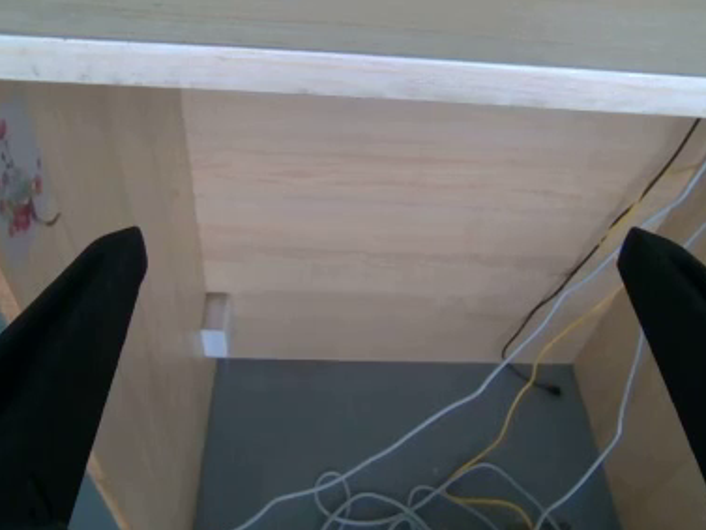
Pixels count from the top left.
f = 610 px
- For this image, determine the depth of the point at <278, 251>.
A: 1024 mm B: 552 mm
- A
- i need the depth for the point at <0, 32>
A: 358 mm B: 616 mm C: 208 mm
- C
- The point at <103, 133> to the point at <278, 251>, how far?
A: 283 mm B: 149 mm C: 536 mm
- C
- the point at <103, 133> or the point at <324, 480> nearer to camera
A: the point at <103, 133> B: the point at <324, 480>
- A
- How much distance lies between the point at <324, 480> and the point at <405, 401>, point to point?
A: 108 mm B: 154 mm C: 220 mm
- C
